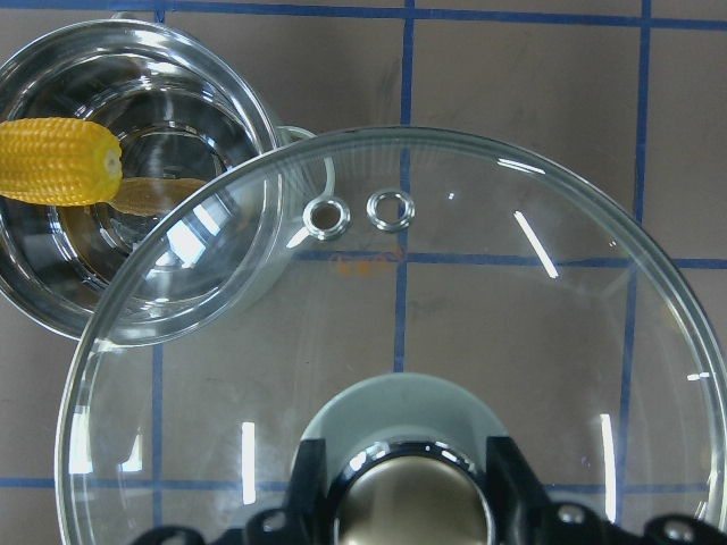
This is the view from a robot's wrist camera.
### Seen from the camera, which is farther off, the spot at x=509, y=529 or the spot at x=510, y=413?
The spot at x=510, y=413, by depth.

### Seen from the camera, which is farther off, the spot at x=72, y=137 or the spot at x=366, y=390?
The spot at x=72, y=137, by depth.

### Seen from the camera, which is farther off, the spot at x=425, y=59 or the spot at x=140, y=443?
The spot at x=425, y=59, by depth.

